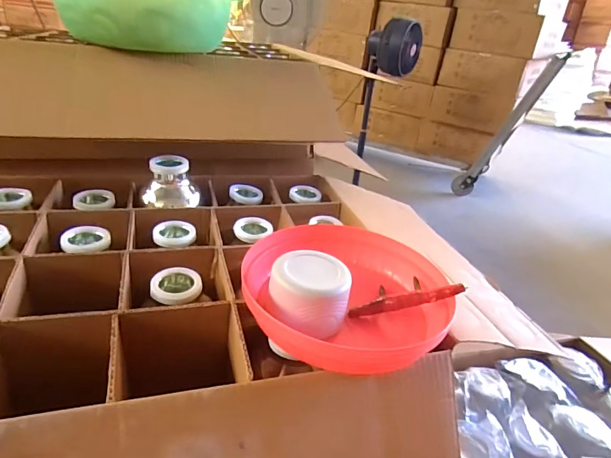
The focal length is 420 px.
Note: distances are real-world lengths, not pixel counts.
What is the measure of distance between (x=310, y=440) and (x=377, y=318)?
0.486 feet

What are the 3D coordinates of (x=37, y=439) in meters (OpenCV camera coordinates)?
(-0.200, 0.158, 0.313)

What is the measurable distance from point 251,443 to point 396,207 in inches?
23.22

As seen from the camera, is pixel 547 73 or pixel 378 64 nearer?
pixel 378 64

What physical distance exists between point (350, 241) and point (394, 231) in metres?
0.25

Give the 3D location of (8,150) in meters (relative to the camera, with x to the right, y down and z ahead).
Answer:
(-0.558, -0.147, 0.790)

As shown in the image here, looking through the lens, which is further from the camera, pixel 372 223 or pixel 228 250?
pixel 372 223

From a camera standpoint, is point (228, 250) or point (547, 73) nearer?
point (228, 250)

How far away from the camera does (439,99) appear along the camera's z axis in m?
2.60

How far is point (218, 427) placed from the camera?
1.154 ft

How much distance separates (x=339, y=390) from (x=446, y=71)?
8.336ft

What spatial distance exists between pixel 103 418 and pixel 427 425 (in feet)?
0.98

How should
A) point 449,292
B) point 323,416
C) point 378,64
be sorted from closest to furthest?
point 323,416 → point 449,292 → point 378,64

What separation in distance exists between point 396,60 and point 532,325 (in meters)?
1.72

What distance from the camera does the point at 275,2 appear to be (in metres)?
1.70

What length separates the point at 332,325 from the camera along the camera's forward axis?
0.43m

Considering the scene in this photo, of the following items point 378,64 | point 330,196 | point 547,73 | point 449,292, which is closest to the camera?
point 449,292

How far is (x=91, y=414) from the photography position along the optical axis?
325mm

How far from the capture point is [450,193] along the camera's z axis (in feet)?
8.76

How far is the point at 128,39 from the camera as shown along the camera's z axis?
702 mm

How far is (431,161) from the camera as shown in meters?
2.70

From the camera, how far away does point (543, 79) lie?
2.41 meters

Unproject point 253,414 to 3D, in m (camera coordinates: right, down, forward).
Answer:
(-0.045, 0.163, 0.365)
